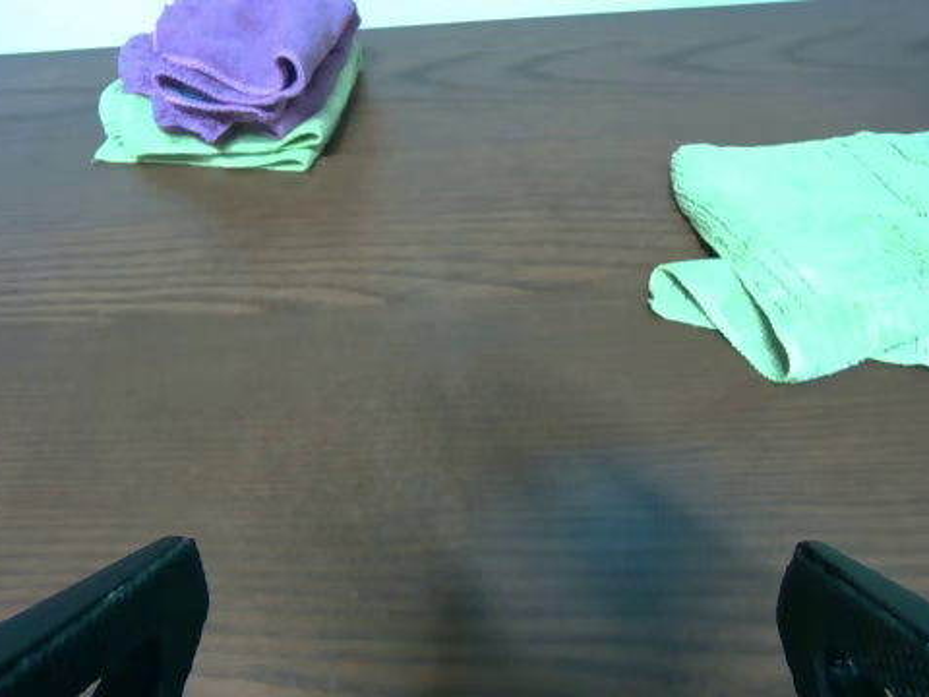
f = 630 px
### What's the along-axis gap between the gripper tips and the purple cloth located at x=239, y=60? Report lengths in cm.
32.6 cm

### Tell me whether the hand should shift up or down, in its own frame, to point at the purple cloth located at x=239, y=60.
up

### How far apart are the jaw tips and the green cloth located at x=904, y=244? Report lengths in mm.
338 mm

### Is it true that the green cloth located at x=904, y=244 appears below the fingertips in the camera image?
no

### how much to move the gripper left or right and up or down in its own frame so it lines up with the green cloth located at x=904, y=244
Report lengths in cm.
right: 22.4 cm / down: 2.3 cm

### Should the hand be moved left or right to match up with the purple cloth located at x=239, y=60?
left

